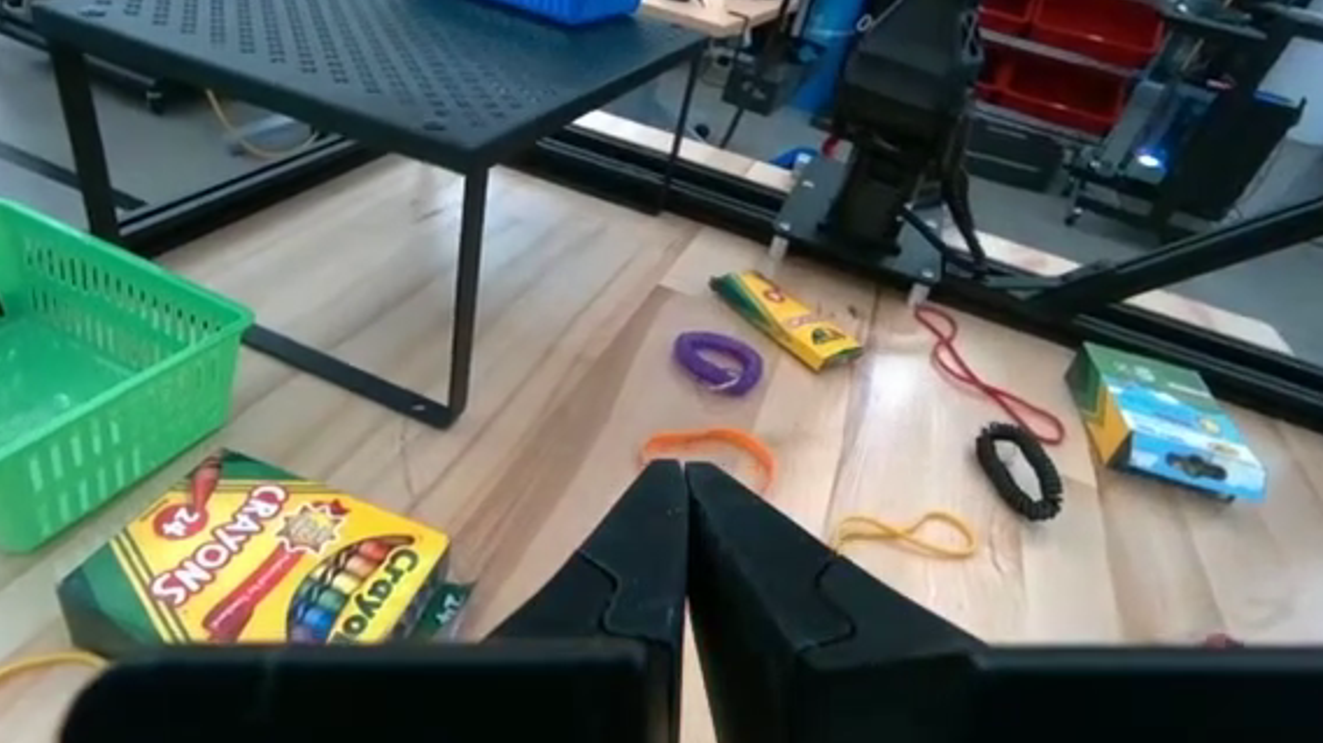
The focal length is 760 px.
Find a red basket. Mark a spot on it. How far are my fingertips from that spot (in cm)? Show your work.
Where the fingertips would meet: pixel (686, 502), depth ≈ 11.0 cm
Red basket: pixel (1093, 24), depth ≈ 331.1 cm
Forward = object depth - fingertip depth = 331.1 - 11.0 = 320.1 cm
Right of the fingertips ≈ 210.8 cm
Down from the fingertips ≈ -155.4 cm
Total distance = sqrt(forward^2 + right^2 + down^2) = sqrt(320.1^2 + 210.8^2 + (-155.4)^2) = 413.6 cm
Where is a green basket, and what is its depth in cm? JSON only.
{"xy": [54, 355], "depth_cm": 33.8}
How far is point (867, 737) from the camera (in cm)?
4.6
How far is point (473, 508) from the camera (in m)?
0.32
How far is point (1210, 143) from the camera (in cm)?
314.7
